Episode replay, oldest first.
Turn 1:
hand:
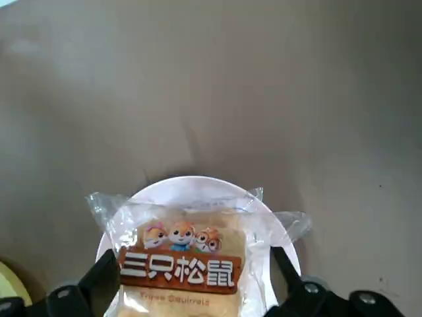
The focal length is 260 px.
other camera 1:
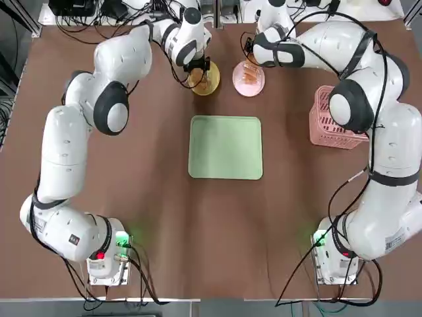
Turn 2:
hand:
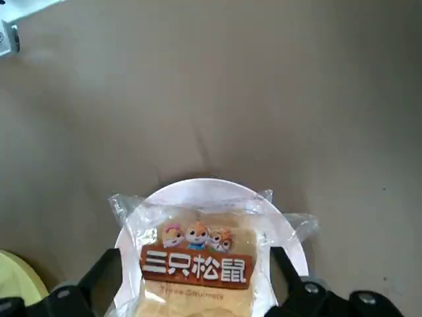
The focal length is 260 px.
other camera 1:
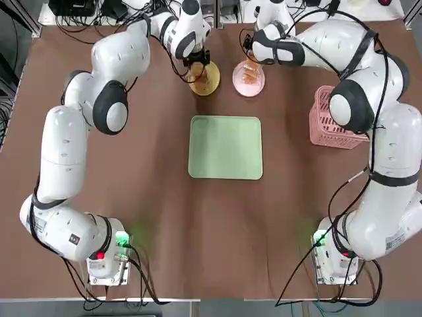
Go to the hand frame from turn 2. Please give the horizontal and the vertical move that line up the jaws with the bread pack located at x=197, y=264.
left by 0.1 cm, down by 1.3 cm
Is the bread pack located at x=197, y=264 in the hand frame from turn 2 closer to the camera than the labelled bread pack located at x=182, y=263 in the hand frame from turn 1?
no
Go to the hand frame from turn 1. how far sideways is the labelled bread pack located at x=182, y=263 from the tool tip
left by 0.7 cm
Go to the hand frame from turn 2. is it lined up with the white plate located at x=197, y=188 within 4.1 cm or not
yes
